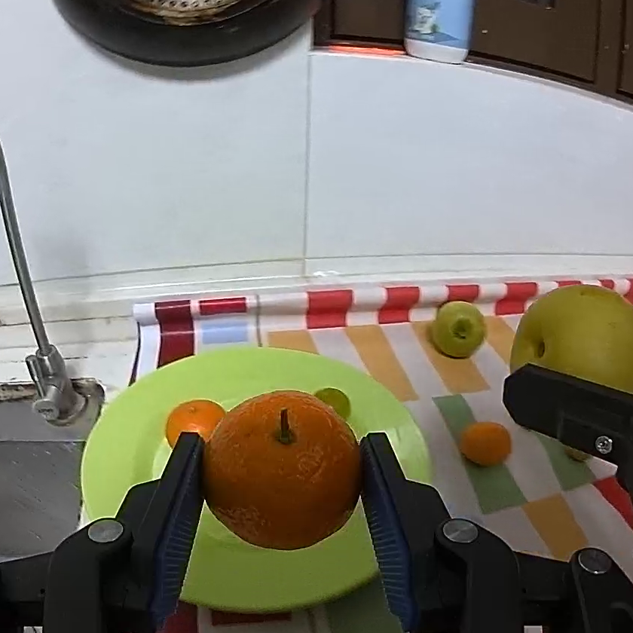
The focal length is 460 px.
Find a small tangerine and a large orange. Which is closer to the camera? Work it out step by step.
Small tangerine: at (192, 418), depth ≈ 27.8 cm
Large orange: at (282, 493), depth ≈ 9.5 cm
Compare the depths: 9.5 < 27.8
Closer: large orange
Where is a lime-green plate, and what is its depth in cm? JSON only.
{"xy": [256, 580], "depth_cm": 20.9}
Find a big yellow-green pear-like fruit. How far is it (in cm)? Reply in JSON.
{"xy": [582, 335], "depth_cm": 11.1}
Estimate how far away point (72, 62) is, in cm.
29.1
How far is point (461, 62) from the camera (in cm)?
35.3
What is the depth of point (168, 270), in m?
0.41
